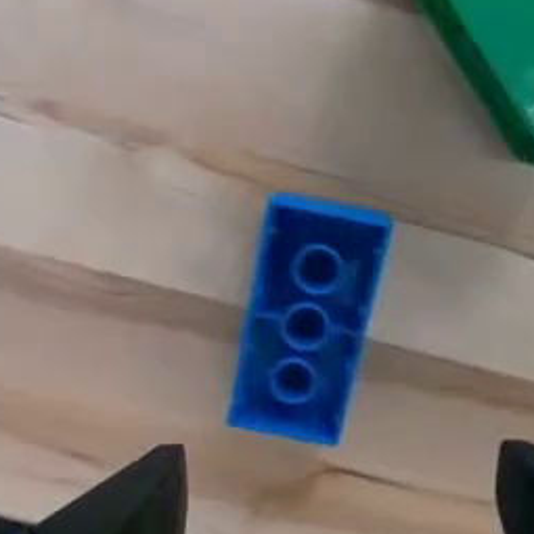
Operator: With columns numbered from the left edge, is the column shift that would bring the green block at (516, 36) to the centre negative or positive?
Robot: negative
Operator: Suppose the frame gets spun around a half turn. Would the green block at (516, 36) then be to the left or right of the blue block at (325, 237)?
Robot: left
